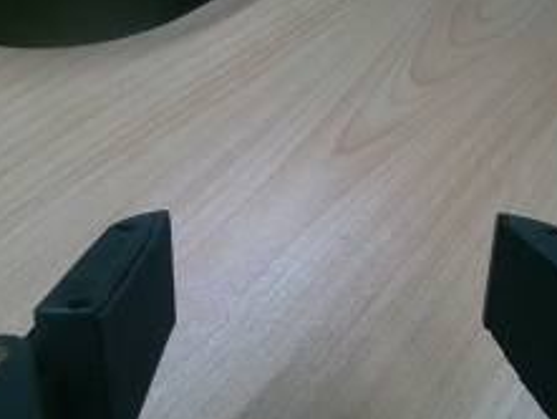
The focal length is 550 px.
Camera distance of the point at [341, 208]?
~16.3 centimetres
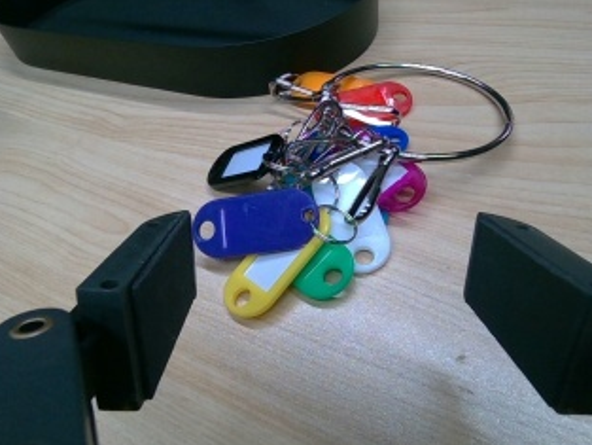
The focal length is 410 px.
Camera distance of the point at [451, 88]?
~20.6 centimetres
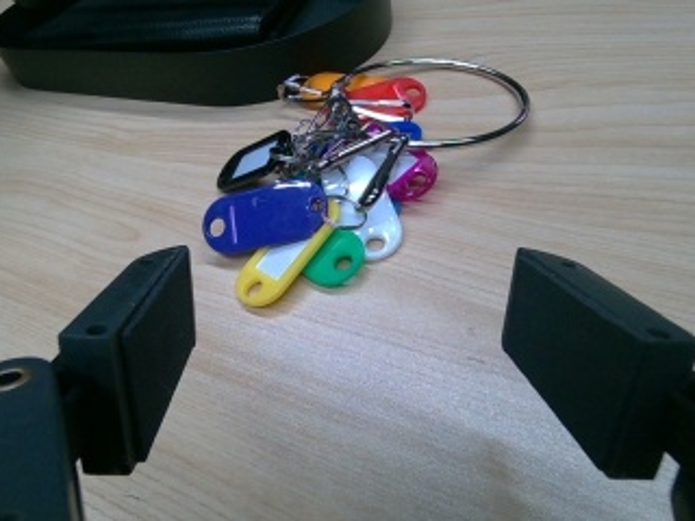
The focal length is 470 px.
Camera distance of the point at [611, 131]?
~19.1 centimetres
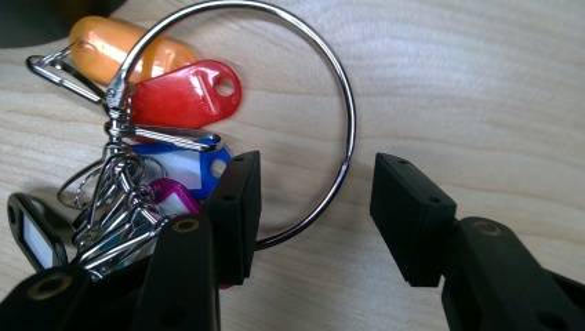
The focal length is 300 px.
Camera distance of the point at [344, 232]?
~11.9 centimetres
